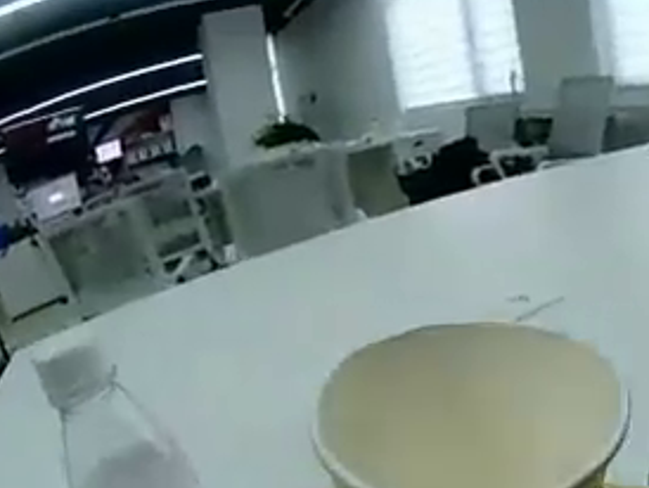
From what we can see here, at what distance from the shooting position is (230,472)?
358 mm

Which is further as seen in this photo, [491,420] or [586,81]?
[586,81]

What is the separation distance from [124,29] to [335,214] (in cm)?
456.1

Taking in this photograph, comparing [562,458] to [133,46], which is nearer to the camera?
[562,458]

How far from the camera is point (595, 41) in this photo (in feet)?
7.939

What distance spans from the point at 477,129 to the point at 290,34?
445.1 centimetres

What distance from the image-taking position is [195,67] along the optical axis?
625.0 cm

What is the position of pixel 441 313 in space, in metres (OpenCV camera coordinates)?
(0.127, 0.076, 0.531)

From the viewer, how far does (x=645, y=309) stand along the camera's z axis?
41.4cm

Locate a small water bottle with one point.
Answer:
[129, 482]

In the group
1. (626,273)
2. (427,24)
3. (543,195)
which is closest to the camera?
(626,273)

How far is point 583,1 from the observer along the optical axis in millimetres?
2401

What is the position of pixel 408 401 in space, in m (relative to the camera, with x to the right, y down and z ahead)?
(0.020, 0.039, 0.120)

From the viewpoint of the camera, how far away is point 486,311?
50.5 centimetres

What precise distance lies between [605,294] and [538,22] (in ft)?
9.609

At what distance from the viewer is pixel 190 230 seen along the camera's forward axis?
300.4 cm

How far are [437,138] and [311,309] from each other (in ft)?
9.965

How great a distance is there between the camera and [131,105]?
6.057m
